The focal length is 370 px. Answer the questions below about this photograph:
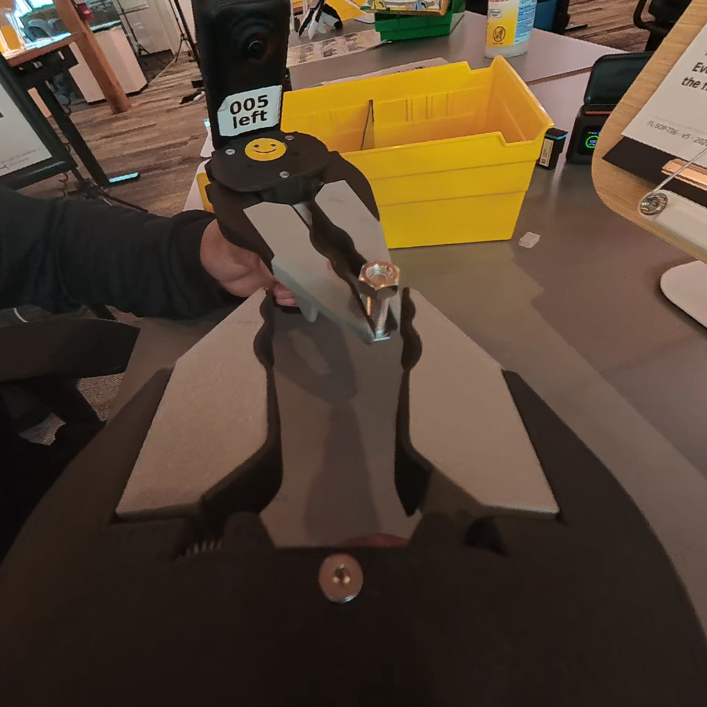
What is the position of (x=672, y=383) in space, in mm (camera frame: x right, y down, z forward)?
(191, 16, 231)

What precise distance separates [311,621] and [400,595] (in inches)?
0.46

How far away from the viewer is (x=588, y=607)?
55mm

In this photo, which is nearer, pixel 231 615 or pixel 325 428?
pixel 231 615

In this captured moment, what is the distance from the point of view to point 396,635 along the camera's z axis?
48mm

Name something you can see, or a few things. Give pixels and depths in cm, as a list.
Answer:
- green tray [417,20]: 87.9 cm
- yellow bin [446,181]: 29.0 cm
- thin divider [369,124]: 38.8 cm
- bolt [377,313]: 16.7 cm

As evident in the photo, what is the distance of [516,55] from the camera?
69.7 centimetres

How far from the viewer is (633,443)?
0.212m

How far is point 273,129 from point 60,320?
1.284ft

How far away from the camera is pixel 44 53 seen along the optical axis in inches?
71.99

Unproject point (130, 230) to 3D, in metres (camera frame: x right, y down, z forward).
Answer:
(-0.206, -0.114, 0.320)

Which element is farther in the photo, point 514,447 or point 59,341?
point 59,341

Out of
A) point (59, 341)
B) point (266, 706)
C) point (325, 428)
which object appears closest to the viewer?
point (266, 706)

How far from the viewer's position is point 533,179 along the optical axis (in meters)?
0.401

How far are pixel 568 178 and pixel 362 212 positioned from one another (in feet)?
1.040

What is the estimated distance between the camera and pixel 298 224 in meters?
0.191

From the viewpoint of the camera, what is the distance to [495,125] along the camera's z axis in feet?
1.259

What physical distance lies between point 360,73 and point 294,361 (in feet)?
2.777
